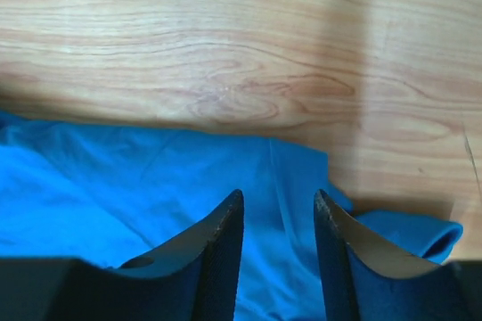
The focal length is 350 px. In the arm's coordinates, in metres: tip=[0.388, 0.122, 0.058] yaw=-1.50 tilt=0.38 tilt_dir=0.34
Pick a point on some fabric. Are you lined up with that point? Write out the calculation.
Fabric: pixel (93, 193)
Going straight down, the gripper lands at: (284, 166)
Error right in the image ≈ -0.098 m
Error up in the image ≈ -0.016 m
Image right, in the arm's axes = (cos(yaw), sin(yaw)) = (cos(-1.50), sin(-1.50)) = (0.071, -0.997)
Image up, in the arm's axes = (-sin(yaw), cos(yaw)) = (0.997, 0.071)
Move = error right × image right + error up × image up = -0.098 × (0.071, -0.997) + (-0.016) × (0.997, 0.071) = (-0.023, 0.097) m
New position = tip + move = (0.388, 0.122) + (-0.023, 0.097) = (0.365, 0.219) m
Length of the move = √((-0.023)² + 0.097²) = 0.100 m
Lined up (within 0.02 m)? 0.100 ≥ 0.02, so no
